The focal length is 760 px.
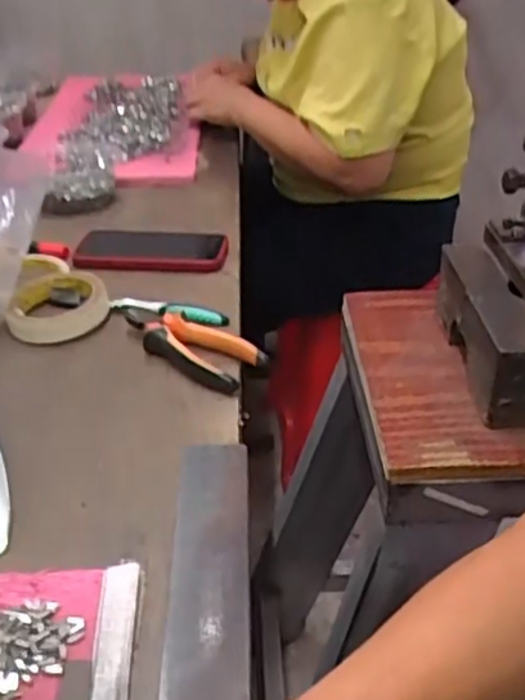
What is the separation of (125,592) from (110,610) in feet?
0.051

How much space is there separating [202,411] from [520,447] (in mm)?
268

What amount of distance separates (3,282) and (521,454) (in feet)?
1.716

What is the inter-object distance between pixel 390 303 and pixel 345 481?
0.973ft

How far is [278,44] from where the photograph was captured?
1320mm

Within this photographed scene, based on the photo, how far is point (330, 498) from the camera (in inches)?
40.70

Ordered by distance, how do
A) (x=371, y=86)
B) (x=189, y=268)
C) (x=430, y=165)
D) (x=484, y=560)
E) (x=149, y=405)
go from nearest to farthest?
(x=484, y=560), (x=149, y=405), (x=189, y=268), (x=371, y=86), (x=430, y=165)

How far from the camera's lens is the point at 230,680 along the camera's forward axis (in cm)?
40.9

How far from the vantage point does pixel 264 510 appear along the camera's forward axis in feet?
4.941

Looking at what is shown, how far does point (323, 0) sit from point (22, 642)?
993 millimetres

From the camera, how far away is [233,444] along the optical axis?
0.577m

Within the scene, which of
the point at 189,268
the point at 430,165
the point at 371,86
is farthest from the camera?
the point at 430,165

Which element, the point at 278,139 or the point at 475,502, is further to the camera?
the point at 278,139

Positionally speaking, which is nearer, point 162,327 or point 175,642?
point 175,642

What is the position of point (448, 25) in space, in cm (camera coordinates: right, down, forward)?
(26.9, -46.9, 110.5)

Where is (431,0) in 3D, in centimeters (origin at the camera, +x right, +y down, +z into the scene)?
(24.1, -49.6, 108.9)

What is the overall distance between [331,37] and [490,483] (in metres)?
0.721

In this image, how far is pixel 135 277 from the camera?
2.669 ft

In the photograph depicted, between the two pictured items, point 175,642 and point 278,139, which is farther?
point 278,139

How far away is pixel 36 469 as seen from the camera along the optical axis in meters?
0.560

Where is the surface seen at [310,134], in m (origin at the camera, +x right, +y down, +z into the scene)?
(0.070, -0.309, 1.099)

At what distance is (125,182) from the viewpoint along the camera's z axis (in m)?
1.055

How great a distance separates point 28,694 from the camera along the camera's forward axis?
0.401m
